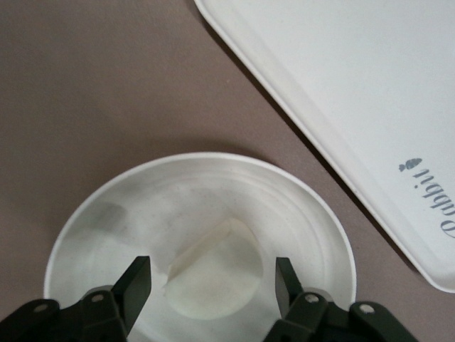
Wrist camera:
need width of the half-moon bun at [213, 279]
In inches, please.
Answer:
About 3.0 in, judging by the image.
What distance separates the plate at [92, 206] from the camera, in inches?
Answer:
6.1 in or so.
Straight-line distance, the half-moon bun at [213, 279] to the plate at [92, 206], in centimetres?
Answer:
About 9.6 cm apart.
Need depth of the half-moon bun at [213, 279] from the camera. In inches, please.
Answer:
Close to 7.7 in.
